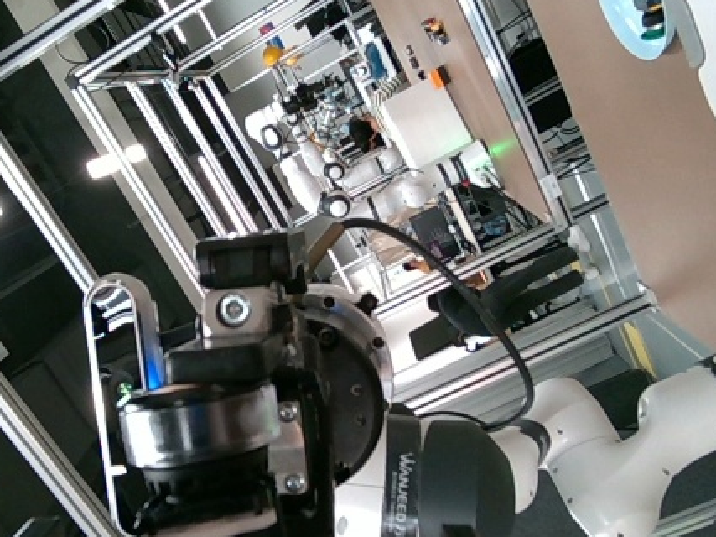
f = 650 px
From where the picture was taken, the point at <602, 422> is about 93.8 cm away.
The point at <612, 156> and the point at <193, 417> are 136.0 cm apart.
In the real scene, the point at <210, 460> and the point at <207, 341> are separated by 3.4 cm, point to point.
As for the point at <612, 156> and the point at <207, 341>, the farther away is the point at <612, 156>.
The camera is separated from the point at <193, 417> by 13.1 cm.
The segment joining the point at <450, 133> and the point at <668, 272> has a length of 158.1 cm.
